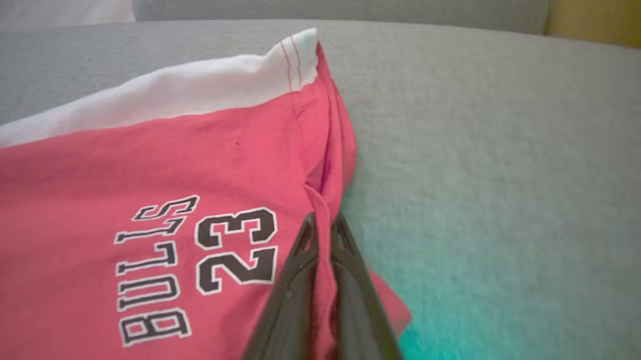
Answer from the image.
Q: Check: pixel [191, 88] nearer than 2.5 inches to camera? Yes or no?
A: no
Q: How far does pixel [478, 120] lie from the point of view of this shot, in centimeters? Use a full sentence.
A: Pixel [478, 120] is at a depth of 11.7 centimeters.
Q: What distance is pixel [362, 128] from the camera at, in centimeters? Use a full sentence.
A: The range from the camera to pixel [362, 128] is 12.2 centimeters.
